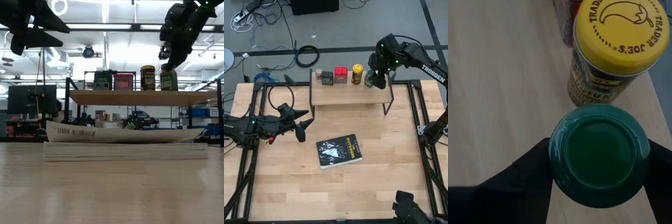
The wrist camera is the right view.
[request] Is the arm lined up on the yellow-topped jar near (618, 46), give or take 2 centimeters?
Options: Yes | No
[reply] No
